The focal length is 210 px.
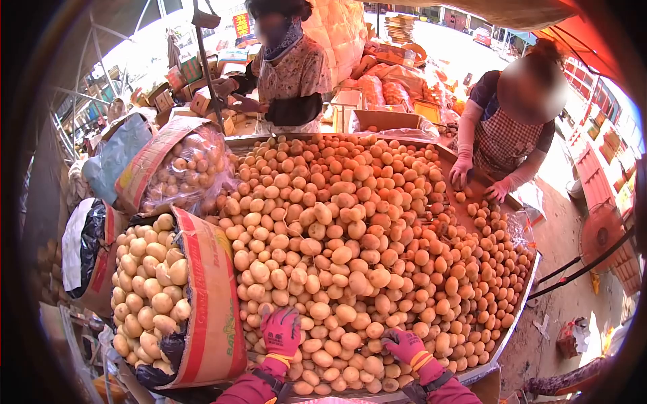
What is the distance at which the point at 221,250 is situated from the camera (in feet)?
1.437

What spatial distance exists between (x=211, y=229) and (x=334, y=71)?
1.987 m

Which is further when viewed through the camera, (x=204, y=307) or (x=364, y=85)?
(x=364, y=85)

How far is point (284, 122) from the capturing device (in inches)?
29.57

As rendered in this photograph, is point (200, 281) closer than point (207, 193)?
Yes

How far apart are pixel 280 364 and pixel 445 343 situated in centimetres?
42.5

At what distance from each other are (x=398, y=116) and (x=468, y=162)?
482 mm

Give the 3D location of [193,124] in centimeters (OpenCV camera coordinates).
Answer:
(-49.5, -28.9, 55.5)

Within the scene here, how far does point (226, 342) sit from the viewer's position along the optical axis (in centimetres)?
31.9

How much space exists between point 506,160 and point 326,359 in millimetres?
1054

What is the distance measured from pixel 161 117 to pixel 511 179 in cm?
354.0

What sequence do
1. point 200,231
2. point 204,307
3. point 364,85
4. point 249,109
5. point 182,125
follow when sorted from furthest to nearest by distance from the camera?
point 364,85
point 249,109
point 182,125
point 200,231
point 204,307

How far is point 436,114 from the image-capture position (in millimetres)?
1271

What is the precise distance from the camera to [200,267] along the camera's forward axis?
31.9 cm

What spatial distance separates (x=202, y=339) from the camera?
24.8 cm

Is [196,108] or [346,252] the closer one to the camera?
[346,252]

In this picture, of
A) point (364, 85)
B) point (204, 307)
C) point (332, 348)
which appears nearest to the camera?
point (204, 307)

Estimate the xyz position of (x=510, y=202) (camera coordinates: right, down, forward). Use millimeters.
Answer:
(800, -22, 692)

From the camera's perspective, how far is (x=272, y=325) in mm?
409

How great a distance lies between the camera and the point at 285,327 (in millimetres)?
405

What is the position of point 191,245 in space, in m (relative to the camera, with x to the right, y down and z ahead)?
(-0.271, 0.073, 0.317)

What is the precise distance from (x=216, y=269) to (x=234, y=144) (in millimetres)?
716

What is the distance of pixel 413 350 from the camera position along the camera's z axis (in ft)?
1.171
